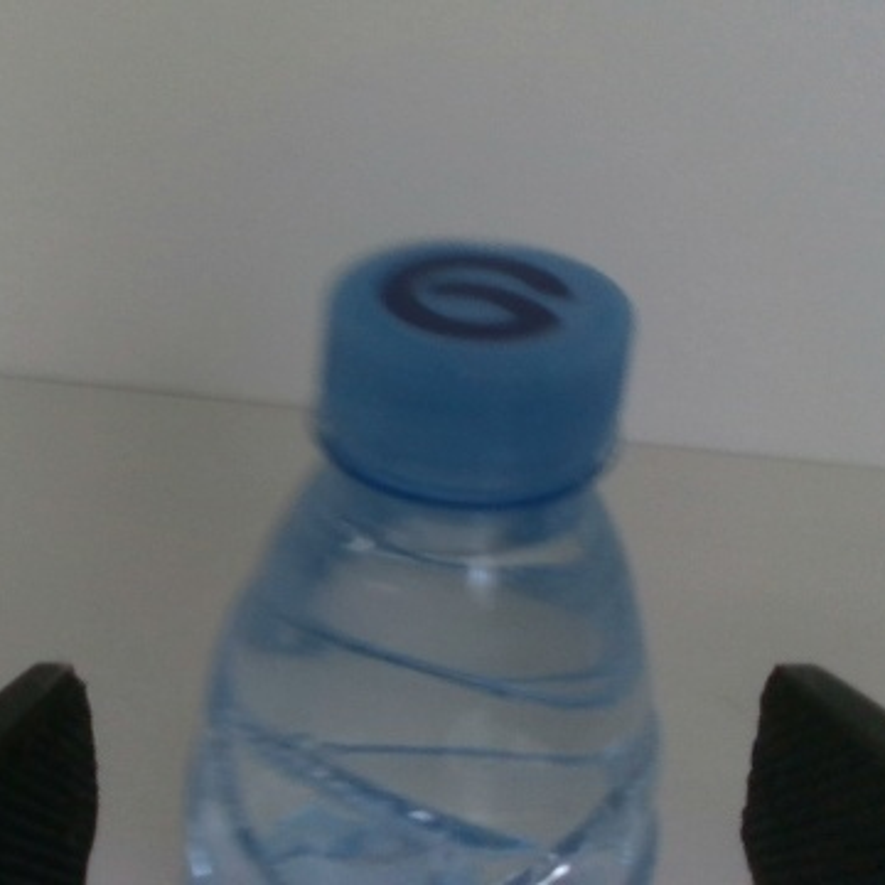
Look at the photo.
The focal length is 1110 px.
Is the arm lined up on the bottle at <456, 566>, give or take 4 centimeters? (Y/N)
N

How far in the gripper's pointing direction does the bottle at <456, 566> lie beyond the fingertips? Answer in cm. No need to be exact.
19

